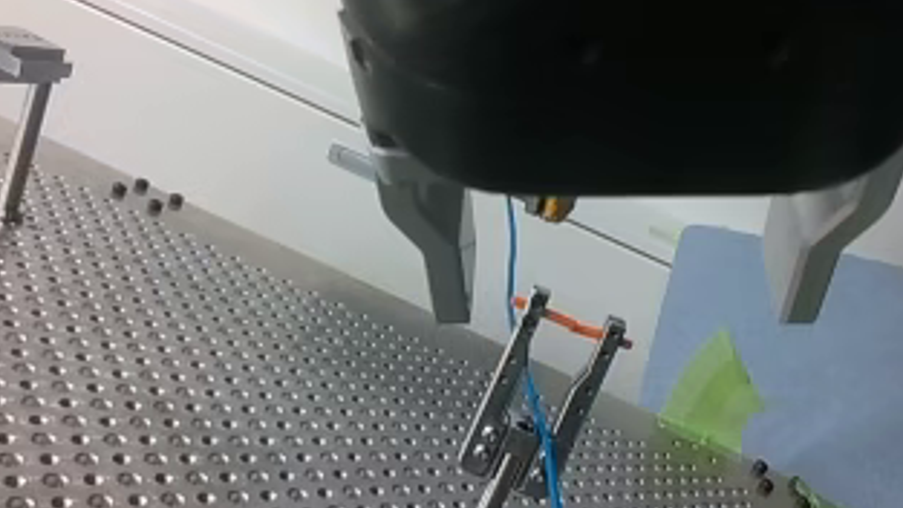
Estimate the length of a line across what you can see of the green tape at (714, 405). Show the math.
True size ≈ 7.0 cm
Edges: (686, 372), (760, 412)
Size in the image = √((760 - 686)² + (412 - 372)²) = 84 px
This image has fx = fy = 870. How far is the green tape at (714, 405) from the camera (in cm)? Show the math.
Distance = focal length × true size / size in the image = 870 × 7.0 / 84 = 72.5 cm
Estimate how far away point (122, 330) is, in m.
0.48
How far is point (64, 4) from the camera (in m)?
1.12
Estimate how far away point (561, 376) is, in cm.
68.4
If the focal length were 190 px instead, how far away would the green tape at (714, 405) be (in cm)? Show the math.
Distance = focal length × true size / size in the image = 190 × 7.0 / 84 = 15.8 cm
